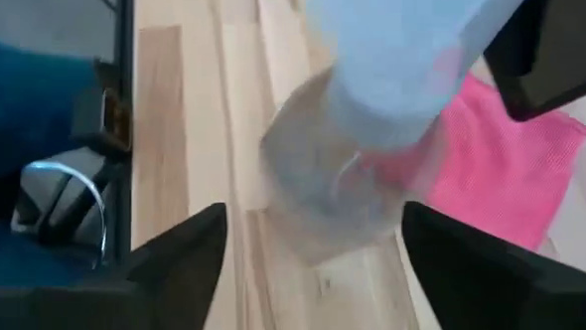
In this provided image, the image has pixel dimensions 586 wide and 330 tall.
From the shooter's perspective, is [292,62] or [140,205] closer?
[140,205]

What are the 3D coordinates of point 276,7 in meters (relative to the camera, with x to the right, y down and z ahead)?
(-0.019, -0.183, 0.372)

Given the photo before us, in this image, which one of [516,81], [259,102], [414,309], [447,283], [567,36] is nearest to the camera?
[447,283]

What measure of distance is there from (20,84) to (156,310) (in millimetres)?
591

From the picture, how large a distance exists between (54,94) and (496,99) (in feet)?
1.975

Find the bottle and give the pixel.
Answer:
(370, 153)

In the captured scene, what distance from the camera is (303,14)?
0.369m

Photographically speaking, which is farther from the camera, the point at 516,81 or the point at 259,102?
the point at 259,102

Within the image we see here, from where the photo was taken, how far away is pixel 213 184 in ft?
0.985

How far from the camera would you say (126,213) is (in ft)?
0.951

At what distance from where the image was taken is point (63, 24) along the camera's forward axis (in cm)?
143.7

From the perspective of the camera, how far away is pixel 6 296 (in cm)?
3.3

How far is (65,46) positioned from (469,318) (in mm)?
1778

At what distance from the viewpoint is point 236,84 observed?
337 mm

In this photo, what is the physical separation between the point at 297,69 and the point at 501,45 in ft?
0.621

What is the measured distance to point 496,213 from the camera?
280 mm

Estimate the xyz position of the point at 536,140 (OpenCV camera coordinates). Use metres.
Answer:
(0.231, -0.023, 0.306)

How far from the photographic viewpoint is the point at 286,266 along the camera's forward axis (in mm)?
276
